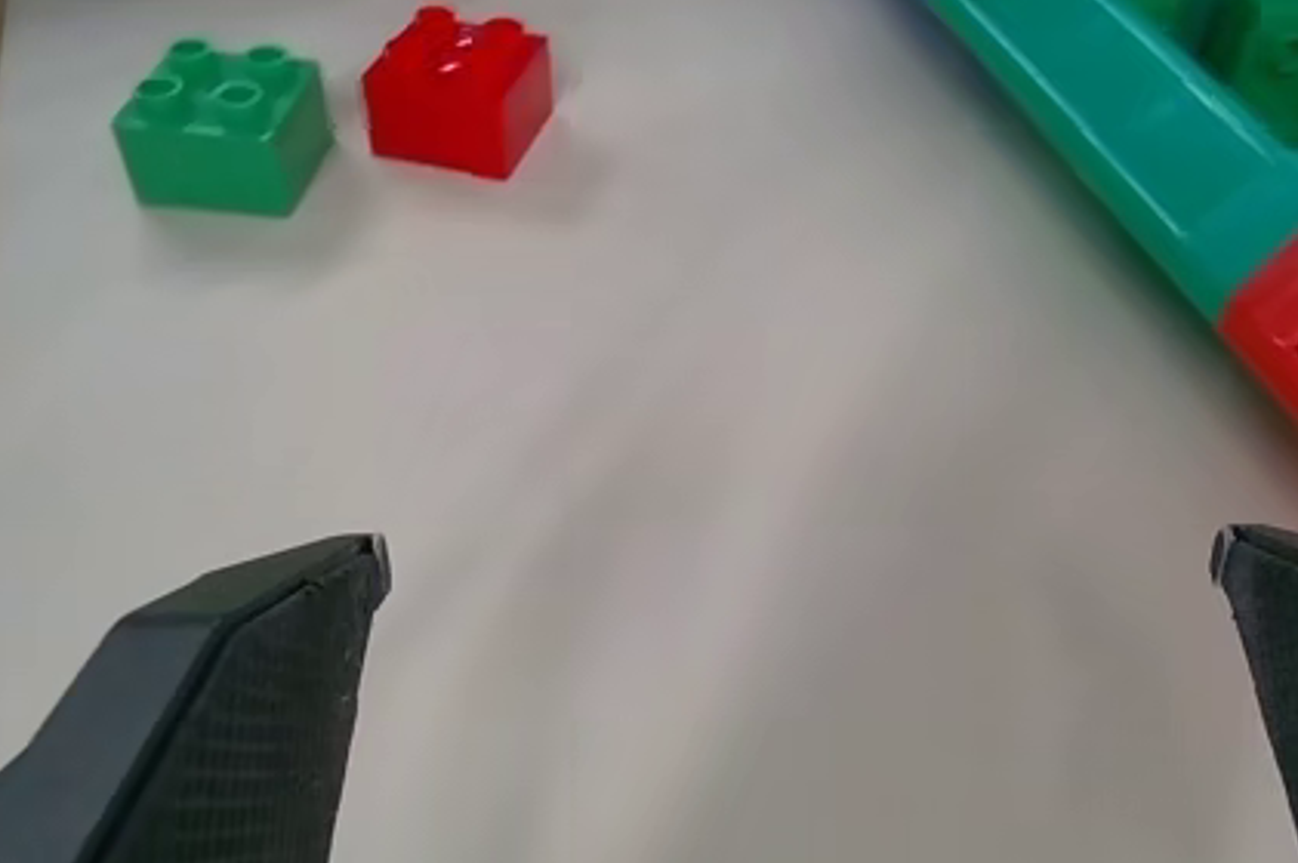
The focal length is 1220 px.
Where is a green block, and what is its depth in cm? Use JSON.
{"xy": [223, 134], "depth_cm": 23.4}
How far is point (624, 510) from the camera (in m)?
0.20
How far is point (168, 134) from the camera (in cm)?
23.3
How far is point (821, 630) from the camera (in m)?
0.19
